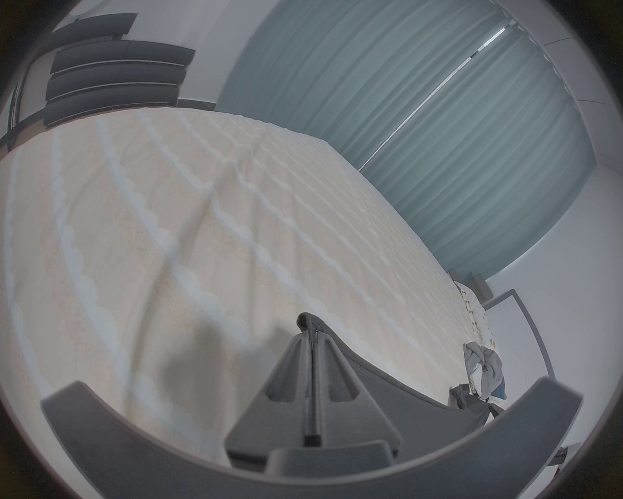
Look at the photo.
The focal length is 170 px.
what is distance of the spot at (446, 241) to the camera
Approx. 128.2 centimeters
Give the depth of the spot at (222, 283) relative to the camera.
Approx. 13.2 centimeters
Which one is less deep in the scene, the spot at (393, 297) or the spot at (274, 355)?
The spot at (274, 355)
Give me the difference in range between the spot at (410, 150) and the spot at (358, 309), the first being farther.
Approx. 85.6 centimeters
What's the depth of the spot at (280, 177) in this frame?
Approx. 30.3 centimeters
